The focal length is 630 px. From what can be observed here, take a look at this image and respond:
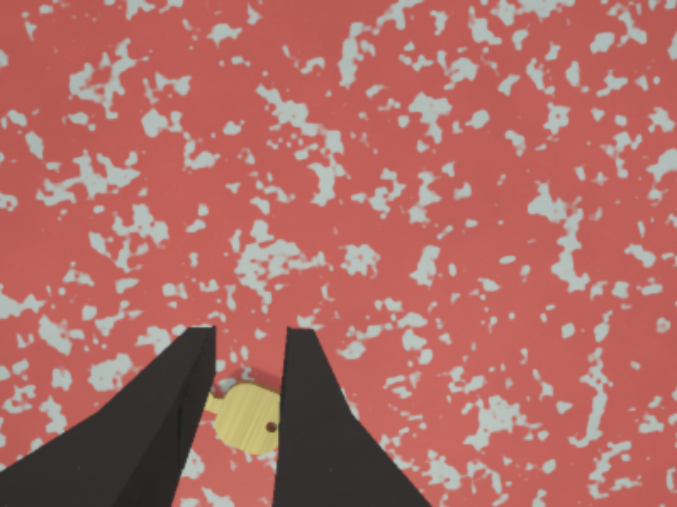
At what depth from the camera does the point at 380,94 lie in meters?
0.20

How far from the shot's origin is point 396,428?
222 mm

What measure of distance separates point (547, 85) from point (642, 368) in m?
0.10

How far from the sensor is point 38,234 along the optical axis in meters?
0.20

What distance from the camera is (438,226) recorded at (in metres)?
0.21

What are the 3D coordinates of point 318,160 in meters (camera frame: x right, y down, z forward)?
(-0.006, -0.030, 0.199)

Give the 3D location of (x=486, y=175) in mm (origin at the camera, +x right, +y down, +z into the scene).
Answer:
(48, -25, 202)

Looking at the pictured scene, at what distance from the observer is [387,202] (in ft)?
0.67

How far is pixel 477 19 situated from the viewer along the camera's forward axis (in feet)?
0.62

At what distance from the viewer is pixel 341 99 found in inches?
7.68

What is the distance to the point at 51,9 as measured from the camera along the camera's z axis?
18.6cm

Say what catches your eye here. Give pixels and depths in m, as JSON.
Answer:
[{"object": "key", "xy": [246, 416], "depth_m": 0.216}]

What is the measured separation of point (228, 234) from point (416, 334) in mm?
71
